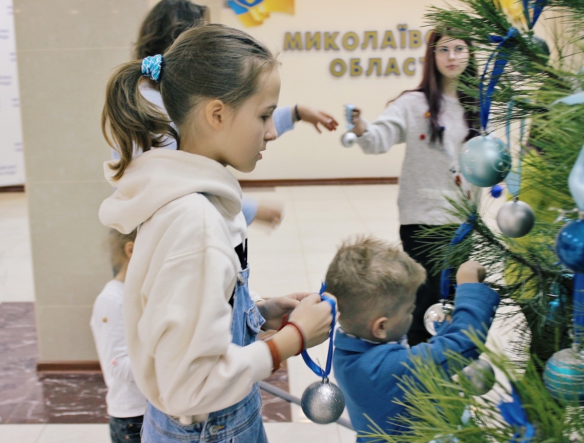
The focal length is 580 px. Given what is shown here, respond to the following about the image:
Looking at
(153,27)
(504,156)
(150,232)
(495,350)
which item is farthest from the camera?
(153,27)

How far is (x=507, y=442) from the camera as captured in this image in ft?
1.60

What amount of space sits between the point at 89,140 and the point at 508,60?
2.05 meters

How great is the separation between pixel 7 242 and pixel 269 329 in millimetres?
4323

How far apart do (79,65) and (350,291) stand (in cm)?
171

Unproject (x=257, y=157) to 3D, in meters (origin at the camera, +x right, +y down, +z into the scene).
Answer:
(-0.06, -0.10, 0.94)

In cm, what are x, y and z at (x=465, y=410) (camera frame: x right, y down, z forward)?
(16, 17, 52)

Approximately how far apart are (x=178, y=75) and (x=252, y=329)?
0.45 m

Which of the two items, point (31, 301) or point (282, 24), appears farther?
point (282, 24)

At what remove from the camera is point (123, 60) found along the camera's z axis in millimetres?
2322

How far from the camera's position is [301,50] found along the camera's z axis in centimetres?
662

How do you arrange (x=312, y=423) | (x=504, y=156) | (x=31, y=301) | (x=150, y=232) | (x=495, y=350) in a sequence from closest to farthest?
(x=495, y=350)
(x=504, y=156)
(x=150, y=232)
(x=312, y=423)
(x=31, y=301)

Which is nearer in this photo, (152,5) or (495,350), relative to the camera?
(495,350)

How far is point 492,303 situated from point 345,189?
6.01m

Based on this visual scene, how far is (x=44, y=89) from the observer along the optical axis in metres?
2.34

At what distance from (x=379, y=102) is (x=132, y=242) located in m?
5.47

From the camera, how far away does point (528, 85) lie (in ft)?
2.10

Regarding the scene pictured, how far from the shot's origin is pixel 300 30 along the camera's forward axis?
6.57 metres

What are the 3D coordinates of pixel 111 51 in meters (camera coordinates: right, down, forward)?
(-0.72, -0.68, 2.32)

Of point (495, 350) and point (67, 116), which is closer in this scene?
point (495, 350)

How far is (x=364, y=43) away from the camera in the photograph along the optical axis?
21.7 feet

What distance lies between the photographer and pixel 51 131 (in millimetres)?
2373

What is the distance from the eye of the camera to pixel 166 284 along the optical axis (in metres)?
0.78
